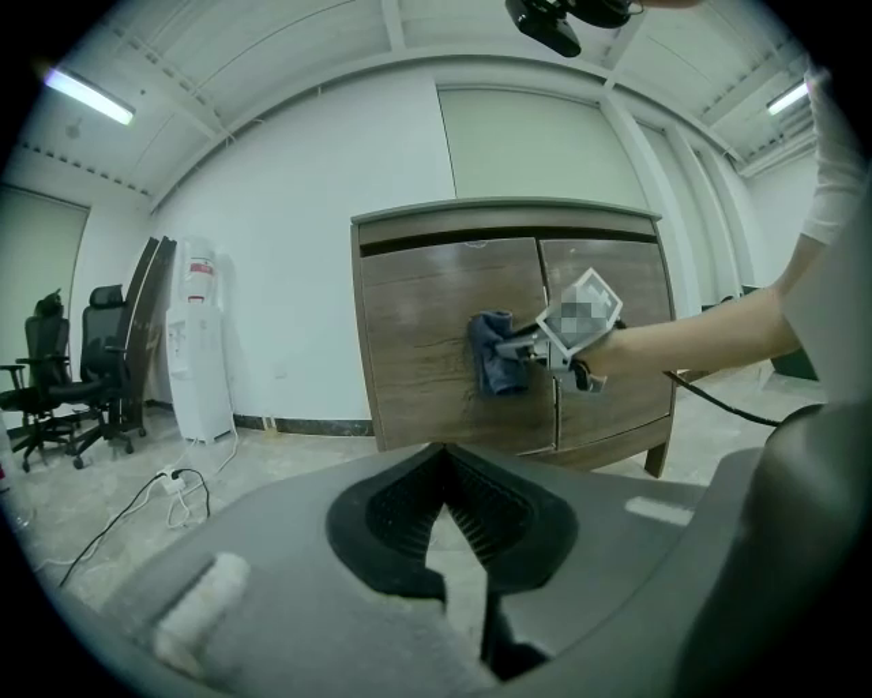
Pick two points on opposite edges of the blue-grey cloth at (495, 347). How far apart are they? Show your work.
Actual span ≈ 14.7 cm
Edges: (488, 310), (505, 395)
Span in the image = √((505 - 488)² + (395 - 310)²) = 87 px
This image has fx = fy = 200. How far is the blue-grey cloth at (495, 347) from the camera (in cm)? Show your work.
Distance = focal length · actual span / span in the image = 200 · 14.7 / 87 = 33.8 cm
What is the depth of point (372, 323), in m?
0.387
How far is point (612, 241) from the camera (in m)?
0.356
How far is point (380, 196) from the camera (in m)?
0.902
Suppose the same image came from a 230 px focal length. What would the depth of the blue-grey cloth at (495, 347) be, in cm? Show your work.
Distance = focal length · actual span / span in the image = 230 · 14.7 / 87 = 38.9 cm
